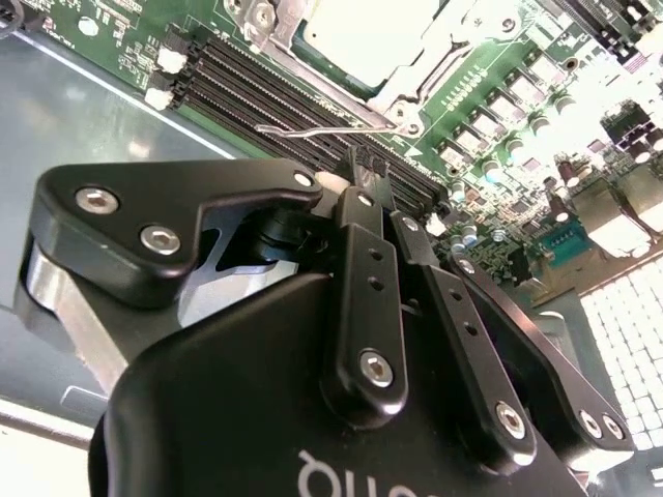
Which object lies further away from the lens, point (x=566, y=28) or point (x=603, y=140)?
=> Point (x=603, y=140)
Estimate how far from the lens point (x=584, y=108) is. Answer in inches.
=> Around 7.1 inches
how much further is point (x=599, y=247) than point (x=45, y=111) from the cam
Answer in inches.
=> Around 1.8 inches
Along the viewing direction, how far away is the cpu at pixel (x=378, y=31)? Answer in inches.
=> Around 6.4 inches
I'd like the distance from the camera to point (x=573, y=249). Answer in inches.
=> Around 8.8 inches
Estimate the real-world distance between point (x=45, y=111) and the cpu at pixel (x=378, y=31). Answer in inches.
=> Around 5.6 inches
how far away is point (x=83, y=128) from the camera in this shot
Answer in inches.
=> Around 6.9 inches
